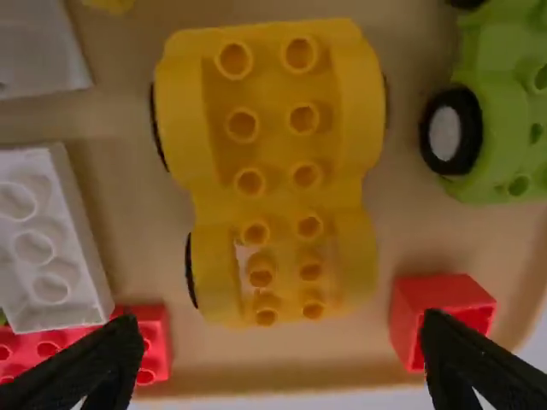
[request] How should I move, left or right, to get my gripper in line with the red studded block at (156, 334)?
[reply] Going by the photo, left.
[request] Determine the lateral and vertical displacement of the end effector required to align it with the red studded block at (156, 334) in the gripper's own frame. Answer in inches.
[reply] You'd move 1.9 in to the left and 1.1 in down.
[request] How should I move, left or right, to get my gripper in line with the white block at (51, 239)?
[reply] Going by the photo, left.
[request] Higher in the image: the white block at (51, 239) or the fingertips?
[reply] The white block at (51, 239) is higher in the image.
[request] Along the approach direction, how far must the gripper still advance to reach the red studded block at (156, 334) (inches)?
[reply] 0.9 in ahead.
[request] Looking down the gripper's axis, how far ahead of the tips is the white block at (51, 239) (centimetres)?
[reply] It's 1.8 cm.
